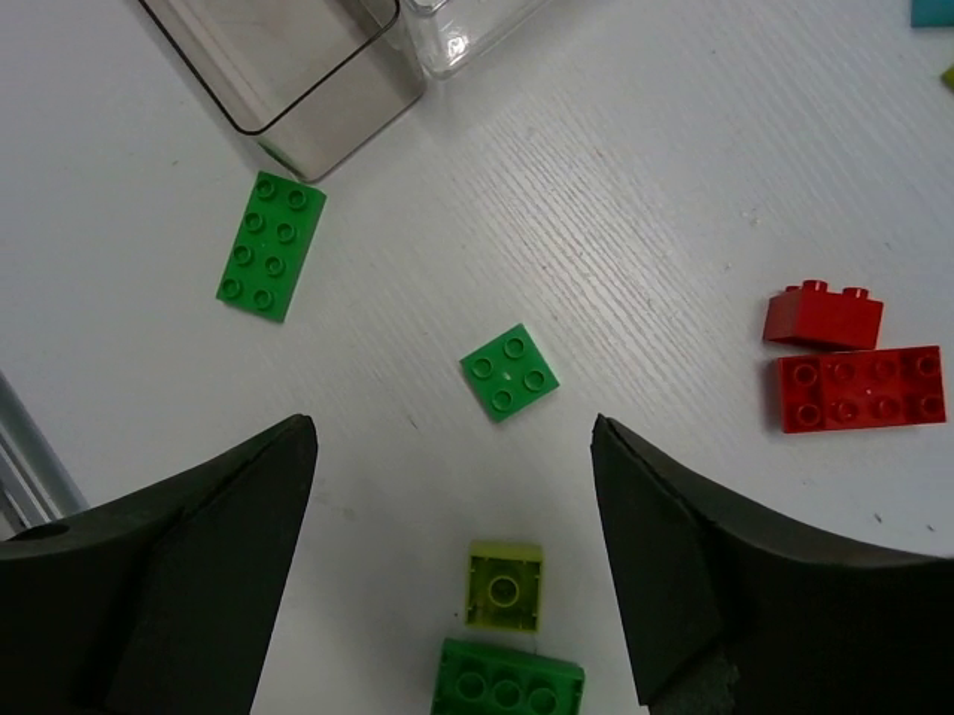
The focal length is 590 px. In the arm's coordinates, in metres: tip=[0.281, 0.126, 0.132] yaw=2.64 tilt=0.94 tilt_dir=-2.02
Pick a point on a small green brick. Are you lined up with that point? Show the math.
Small green brick: pixel (279, 222)
Going straight down, the gripper lands at: (481, 415)
Gap right in the image ≈ -0.092 m
Gap up in the image ≈ 0.086 m
Image right, in the arm's axes = (cos(yaw), sin(yaw)) = (cos(2.64), sin(2.64)) = (-0.877, 0.481)
Image up, in the arm's axes = (-sin(yaw), cos(yaw)) = (-0.481, -0.877)
Move = gap right × image right + gap up × image up = -0.092 × (-0.877, 0.481) + 0.086 × (-0.481, -0.877) = (0.039, -0.120) m
Target = tip + move = (0.281, 0.126) + (0.039, -0.120) = (0.320, 0.006) m
Distance to move = √(0.039² + (-0.120)²) = 0.126 m
Lined up (within 0.02 m)? 0.126 ≥ 0.02, so no
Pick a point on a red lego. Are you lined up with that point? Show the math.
Red lego: pixel (810, 316)
Going straight down, the gripper lands at: (481, 415)
Gap right in the image ≈ 0.130 m
Gap up in the image ≈ 0.041 m
Image right, in the arm's axes = (cos(yaw), sin(yaw)) = (cos(2.64), sin(2.64)) = (-0.877, 0.481)
Image up, in the arm's axes = (-sin(yaw), cos(yaw)) = (-0.481, -0.877)
Move = gap right × image right + gap up × image up = 0.130 × (-0.877, 0.481) + 0.041 × (-0.481, -0.877) = (-0.134, 0.027) m
Target = tip + move = (0.281, 0.126) + (-0.134, 0.027) = (0.147, 0.153) m
Distance to move = √((-0.134)² + 0.027²) = 0.137 m
Lined up (within 0.02 m)? 0.137 ≥ 0.02, so no
